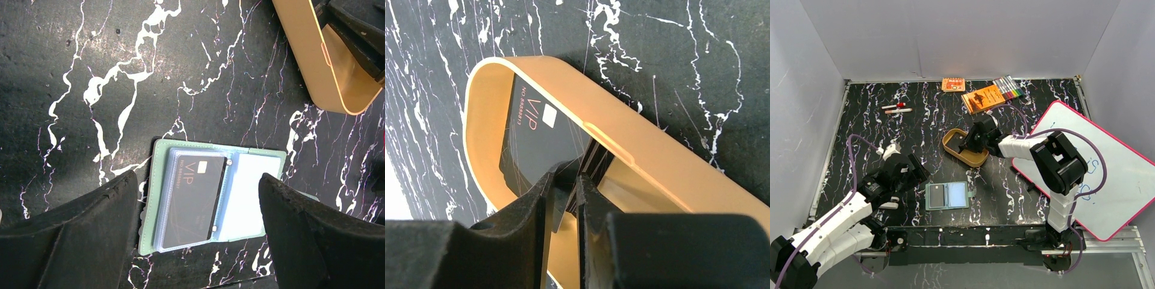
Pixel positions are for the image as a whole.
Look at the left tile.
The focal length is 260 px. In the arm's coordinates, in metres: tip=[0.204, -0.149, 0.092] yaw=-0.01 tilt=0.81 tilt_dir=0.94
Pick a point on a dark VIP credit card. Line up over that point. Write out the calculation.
Dark VIP credit card: pixel (191, 192)
Going straight down, the gripper lands at: (147, 148)
Error right in the image ≈ 0.033 m
Error up in the image ≈ -0.041 m
Image right, in the arm's axes = (cos(yaw), sin(yaw)) = (cos(-0.01), sin(-0.01)) = (1.000, -0.010)
Image up, in the arm's axes = (-sin(yaw), cos(yaw)) = (0.010, 1.000)
Move = error right × image right + error up × image up = 0.033 × (1.000, -0.010) + (-0.041) × (0.010, 1.000) = (0.033, -0.041) m
Goal = tip + move = (0.204, -0.149) + (0.033, -0.041) = (0.237, -0.190) m
Length of the move = √(0.033² + (-0.041)²) = 0.053 m
Lined up before the move (within 0.02 m)? 0.053 ≥ 0.02, so no
